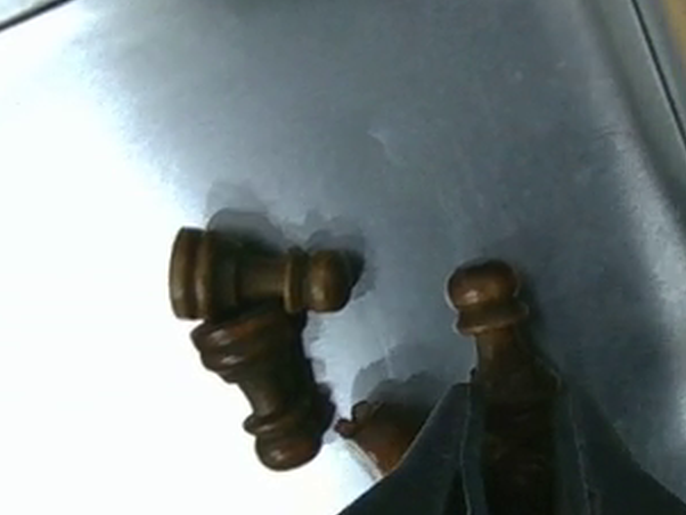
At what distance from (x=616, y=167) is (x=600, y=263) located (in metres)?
0.016

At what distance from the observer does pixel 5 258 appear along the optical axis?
0.605 feet

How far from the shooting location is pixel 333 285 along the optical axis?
165mm

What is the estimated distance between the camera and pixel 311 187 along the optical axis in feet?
0.561

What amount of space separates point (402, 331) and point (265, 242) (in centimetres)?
2.8

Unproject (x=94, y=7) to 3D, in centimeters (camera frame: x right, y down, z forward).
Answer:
(-4.0, -4.1, 17.5)

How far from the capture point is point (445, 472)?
0.340 feet

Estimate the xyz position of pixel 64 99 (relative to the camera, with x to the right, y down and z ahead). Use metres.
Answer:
(-0.045, -0.026, 0.179)

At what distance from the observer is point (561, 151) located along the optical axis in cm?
16.1

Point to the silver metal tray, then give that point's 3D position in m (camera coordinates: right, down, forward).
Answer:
(3,83), at (-0.056, -0.029, 0.181)

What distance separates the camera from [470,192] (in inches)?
6.50

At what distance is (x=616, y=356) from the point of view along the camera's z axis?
16.2cm

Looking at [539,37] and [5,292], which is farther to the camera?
[5,292]

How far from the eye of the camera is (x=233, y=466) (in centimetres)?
17.9

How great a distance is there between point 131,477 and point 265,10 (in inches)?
3.33

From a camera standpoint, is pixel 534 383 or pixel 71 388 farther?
pixel 71 388

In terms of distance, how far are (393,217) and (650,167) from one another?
4.4 cm

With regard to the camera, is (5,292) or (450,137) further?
(5,292)
